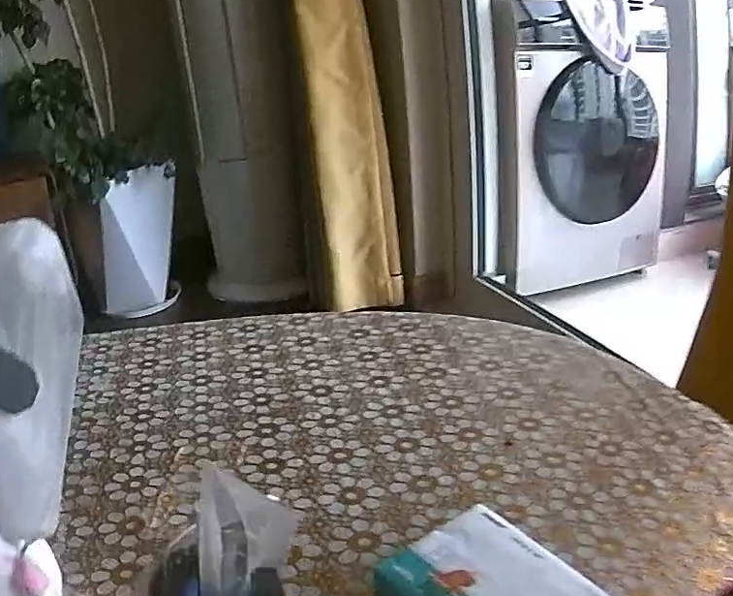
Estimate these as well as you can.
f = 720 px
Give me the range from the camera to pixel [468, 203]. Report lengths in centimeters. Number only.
170
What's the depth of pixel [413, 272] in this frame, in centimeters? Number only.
182
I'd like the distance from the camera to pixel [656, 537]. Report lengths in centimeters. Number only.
41
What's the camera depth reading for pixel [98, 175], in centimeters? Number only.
164
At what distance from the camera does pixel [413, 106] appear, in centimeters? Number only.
164
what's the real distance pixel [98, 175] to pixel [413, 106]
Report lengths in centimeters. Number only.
76
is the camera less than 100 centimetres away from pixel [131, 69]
no
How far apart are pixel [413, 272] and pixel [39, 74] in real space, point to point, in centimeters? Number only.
108
